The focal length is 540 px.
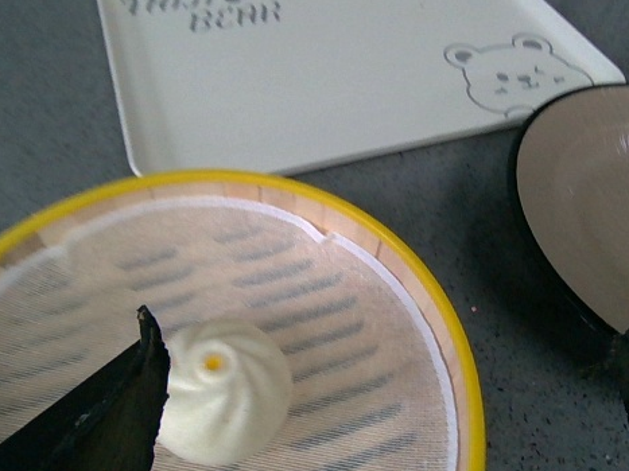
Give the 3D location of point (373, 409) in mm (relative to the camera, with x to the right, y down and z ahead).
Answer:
(25, 73, 224)

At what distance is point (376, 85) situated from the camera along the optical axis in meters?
0.41

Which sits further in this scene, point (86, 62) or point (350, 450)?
point (86, 62)

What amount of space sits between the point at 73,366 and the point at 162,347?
0.512 ft

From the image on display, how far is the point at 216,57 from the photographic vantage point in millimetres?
423

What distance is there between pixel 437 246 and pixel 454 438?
13.3cm

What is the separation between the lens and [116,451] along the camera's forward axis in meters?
0.08

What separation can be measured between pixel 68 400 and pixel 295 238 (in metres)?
0.19

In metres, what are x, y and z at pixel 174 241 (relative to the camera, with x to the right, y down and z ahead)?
(-0.068, 0.003, 0.266)

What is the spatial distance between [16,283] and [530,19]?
46.1 centimetres

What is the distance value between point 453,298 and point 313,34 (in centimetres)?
27.4

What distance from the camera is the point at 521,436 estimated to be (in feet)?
0.80

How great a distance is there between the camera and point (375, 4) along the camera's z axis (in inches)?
19.42

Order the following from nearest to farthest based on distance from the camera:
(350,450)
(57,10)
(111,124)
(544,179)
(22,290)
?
(350,450) < (22,290) < (544,179) < (111,124) < (57,10)

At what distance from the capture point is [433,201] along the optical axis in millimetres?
333

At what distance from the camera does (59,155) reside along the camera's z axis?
0.35 meters

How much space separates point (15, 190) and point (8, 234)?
0.11 metres

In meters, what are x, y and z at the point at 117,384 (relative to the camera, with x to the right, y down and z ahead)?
(-0.030, 0.023, 0.082)

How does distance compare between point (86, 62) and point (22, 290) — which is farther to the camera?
point (86, 62)

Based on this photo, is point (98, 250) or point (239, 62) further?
point (239, 62)

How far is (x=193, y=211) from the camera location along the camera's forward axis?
0.27 metres

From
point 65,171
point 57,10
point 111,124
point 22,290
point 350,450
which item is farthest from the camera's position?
point 57,10

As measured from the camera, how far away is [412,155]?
1.178 ft
